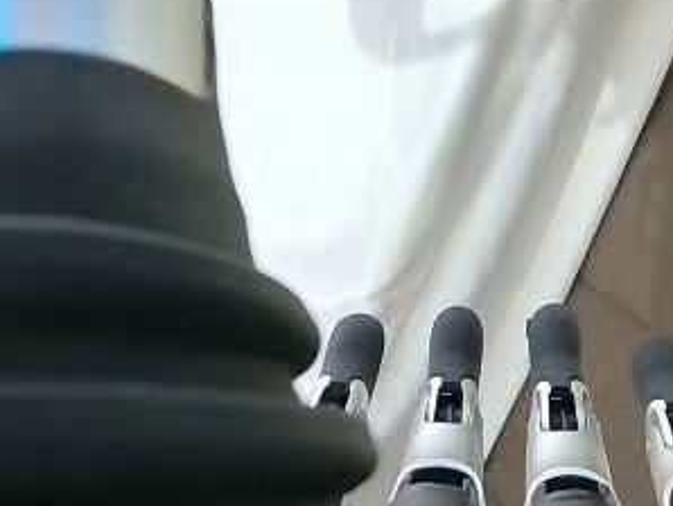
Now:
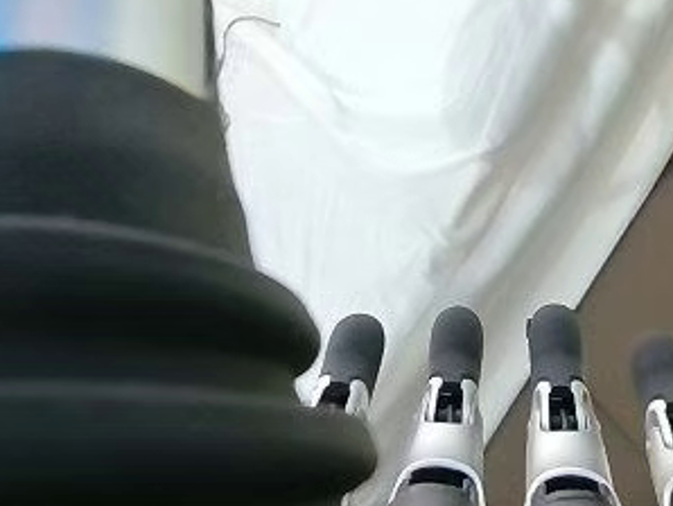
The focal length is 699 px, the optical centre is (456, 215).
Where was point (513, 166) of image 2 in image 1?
[408, 298]
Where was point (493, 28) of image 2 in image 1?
[373, 149]
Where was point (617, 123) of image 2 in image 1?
[519, 241]
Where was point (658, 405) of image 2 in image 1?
on the gripper
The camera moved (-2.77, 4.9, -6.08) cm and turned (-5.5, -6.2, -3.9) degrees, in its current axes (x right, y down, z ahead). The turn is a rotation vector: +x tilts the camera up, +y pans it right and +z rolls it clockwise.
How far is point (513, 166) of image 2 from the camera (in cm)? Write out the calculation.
Match in image 1: (408, 298)
Lens distortion: small
Corrected for the turn = (408, 298) rotated by (5.5, 6.2, 3.9) degrees = (481, 230)
Shift in y = 230 - 166 = 64 px
Pixels from centre = 230 - 215 = 15 px
Depth = (focal length * move down - pixels from centre * move ahead) / shift = (699 * 4.9 - 15 * (-6.08)) / 64 = (3425.1 - (-91.2)) / 64 = 3516.3 / 64 = 54.9 cm
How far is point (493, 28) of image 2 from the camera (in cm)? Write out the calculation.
Match in image 1: (373, 149)
Lens distortion: small
Corrected for the turn = (373, 149) rotated by (5.5, 6.2, 3.9) degrees = (455, 78)
Shift in y = 78 - 28 = 50 px
Pixels from centre = 78 - 215 = -137 px
Depth = (focal length * move down - pixels from centre * move ahead) / shift = (699 * 4.9 - (-137) * (-6.08)) / 50 = (3425.1 - 832.96) / 50 = 2592.14 / 50 = 51.8 cm
